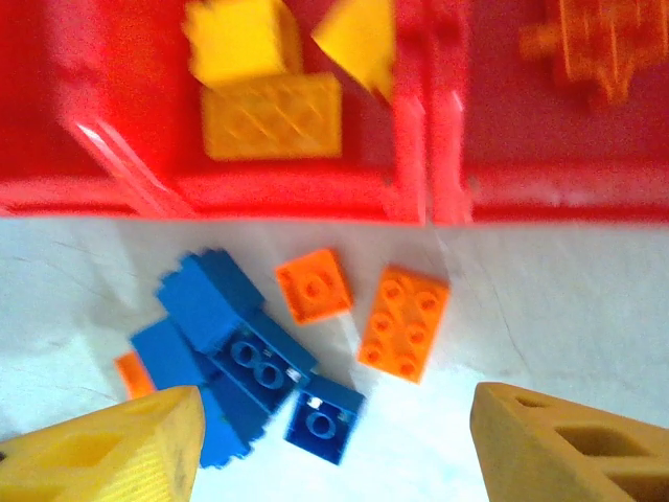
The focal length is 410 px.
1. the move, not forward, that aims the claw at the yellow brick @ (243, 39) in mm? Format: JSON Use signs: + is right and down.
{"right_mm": -38, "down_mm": -77}
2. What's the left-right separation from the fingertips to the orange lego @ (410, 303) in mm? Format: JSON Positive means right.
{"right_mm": 35}
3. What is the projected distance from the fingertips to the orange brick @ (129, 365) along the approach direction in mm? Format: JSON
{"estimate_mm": 121}
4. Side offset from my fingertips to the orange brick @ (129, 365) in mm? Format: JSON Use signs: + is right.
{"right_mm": -122}
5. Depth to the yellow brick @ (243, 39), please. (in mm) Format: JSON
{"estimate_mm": 170}
